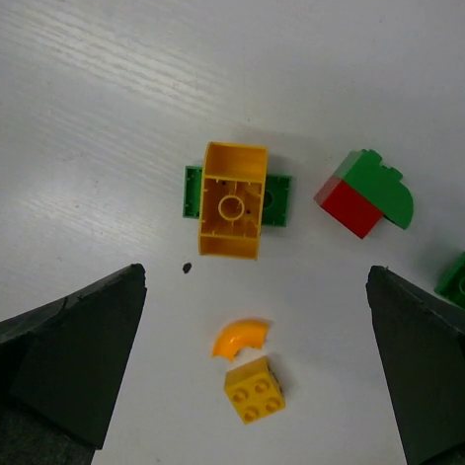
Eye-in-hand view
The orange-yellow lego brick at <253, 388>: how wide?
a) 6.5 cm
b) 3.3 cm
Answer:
b) 3.3 cm
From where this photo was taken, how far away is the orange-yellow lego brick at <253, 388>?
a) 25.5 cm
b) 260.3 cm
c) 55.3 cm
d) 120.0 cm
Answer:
a) 25.5 cm
